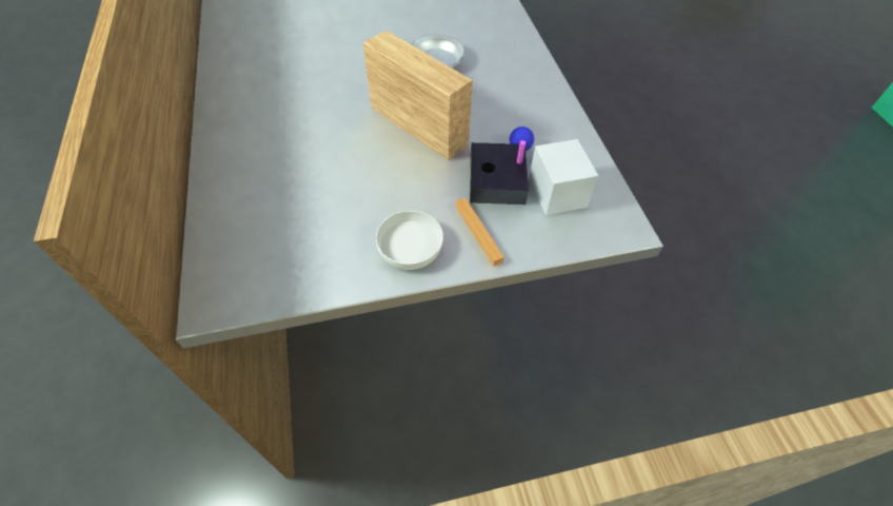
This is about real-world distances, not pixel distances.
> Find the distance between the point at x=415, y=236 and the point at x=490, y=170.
17.6 centimetres
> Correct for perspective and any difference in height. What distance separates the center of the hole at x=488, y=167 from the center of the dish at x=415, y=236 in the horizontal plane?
18.1 centimetres
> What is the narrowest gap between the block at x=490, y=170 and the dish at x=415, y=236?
7.9 centimetres
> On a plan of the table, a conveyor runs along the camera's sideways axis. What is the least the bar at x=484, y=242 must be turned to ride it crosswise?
27°
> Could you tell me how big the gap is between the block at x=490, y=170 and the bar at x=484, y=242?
0.8 centimetres
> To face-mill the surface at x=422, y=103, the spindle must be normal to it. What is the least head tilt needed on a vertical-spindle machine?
90°
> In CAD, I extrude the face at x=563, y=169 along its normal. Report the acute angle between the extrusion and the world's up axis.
0°
